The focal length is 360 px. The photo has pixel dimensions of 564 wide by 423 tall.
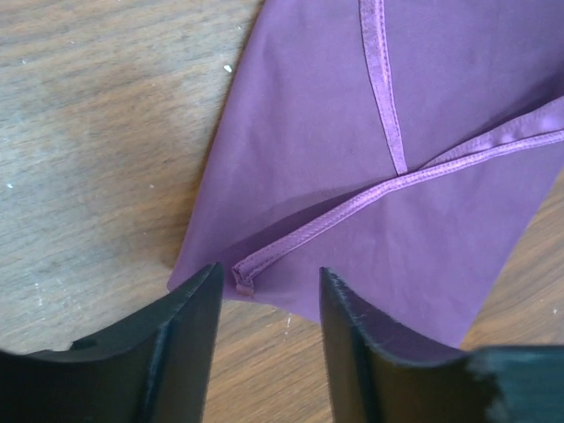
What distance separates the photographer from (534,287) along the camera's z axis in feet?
1.016

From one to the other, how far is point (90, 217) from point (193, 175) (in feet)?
0.170

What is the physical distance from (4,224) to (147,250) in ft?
0.202

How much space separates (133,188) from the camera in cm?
17.5

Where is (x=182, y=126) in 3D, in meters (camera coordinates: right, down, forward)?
(-0.048, -0.041, 0.175)

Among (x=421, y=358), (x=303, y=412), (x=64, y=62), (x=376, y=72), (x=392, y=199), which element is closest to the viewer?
(x=421, y=358)

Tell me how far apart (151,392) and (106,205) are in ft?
0.403

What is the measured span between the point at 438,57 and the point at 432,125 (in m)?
0.040

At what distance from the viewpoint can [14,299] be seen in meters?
0.170

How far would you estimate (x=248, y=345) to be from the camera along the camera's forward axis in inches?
8.73

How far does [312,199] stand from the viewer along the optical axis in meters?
0.210

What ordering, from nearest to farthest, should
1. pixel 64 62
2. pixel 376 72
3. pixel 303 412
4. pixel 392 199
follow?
pixel 64 62 < pixel 376 72 < pixel 392 199 < pixel 303 412

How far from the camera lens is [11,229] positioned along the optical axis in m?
0.162

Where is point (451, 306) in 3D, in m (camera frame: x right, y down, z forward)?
(0.133, 0.075, 0.277)

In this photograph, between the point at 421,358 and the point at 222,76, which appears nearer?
the point at 421,358

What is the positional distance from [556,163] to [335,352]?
279 mm

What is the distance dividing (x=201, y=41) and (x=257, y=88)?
3.4cm

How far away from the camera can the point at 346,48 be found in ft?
0.632

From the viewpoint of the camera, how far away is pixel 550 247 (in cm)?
30.3

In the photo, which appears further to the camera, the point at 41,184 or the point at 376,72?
the point at 376,72

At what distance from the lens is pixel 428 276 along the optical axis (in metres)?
0.260

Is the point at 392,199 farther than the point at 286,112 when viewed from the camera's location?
Yes

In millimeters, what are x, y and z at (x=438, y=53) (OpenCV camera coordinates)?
(94, -95, 213)
